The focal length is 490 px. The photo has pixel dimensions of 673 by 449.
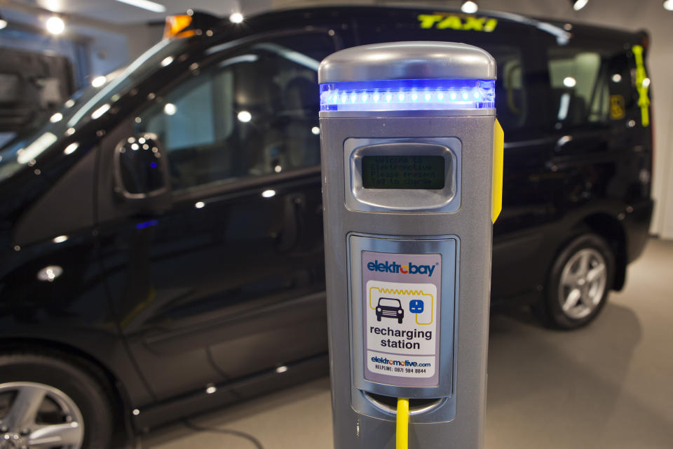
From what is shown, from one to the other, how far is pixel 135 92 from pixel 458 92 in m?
1.23

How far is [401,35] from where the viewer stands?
6.72 ft

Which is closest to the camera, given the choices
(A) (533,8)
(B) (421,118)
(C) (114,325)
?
(B) (421,118)

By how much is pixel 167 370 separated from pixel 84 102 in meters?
1.03

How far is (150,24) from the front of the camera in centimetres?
733

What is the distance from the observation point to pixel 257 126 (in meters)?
1.82

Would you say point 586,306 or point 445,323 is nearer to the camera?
point 445,323

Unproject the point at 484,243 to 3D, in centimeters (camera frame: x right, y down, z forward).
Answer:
(25, 3, 82)

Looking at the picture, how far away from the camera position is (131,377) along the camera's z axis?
5.39 ft

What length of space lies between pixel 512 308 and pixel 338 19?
1572 millimetres

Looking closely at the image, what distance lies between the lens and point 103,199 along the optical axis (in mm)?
1549

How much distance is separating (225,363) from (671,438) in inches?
67.4

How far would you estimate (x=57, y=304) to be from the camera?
1.48 metres

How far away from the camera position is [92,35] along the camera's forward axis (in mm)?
7219

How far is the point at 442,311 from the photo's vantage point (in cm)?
83

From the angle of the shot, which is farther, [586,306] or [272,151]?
[586,306]

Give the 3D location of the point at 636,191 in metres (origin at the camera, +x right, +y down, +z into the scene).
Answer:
(1.62, -0.18, 2.67)

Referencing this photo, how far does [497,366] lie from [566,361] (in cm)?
36

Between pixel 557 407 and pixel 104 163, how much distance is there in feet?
6.56

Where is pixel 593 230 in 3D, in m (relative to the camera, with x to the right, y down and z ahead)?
(1.38, 0.03, 2.66)

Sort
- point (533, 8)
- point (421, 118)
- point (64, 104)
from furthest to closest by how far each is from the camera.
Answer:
point (533, 8) → point (64, 104) → point (421, 118)

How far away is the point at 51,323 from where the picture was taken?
148cm
